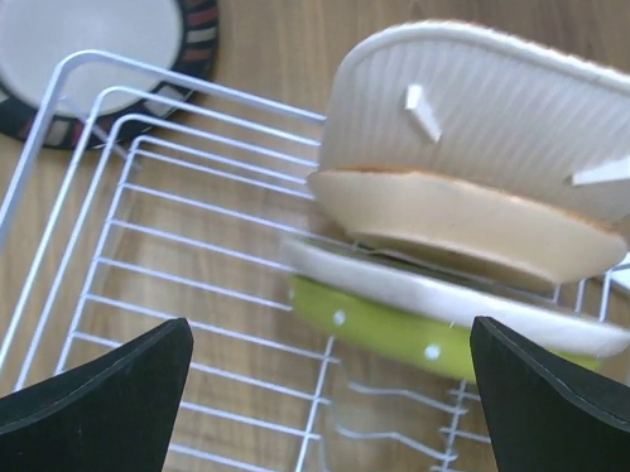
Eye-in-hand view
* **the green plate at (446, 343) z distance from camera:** 8.4 inches
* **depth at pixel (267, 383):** 15.4 inches
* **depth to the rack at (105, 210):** 16.5 inches
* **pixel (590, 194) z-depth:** 10.5 inches
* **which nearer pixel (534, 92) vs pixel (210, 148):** pixel (534, 92)
